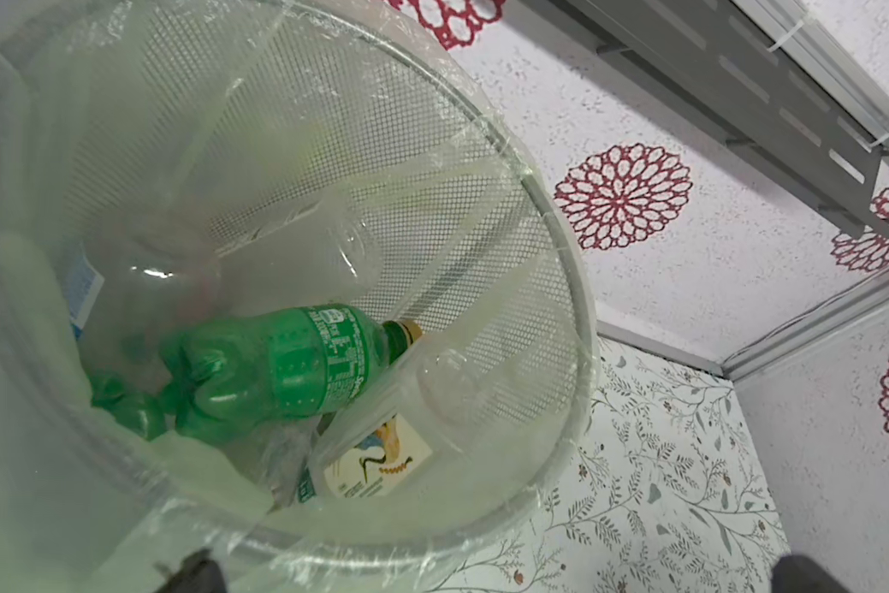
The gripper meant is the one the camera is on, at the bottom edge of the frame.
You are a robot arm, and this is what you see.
**What is the separation between the fingertips and the green bottle at column 275, row 374?**
0.246 m

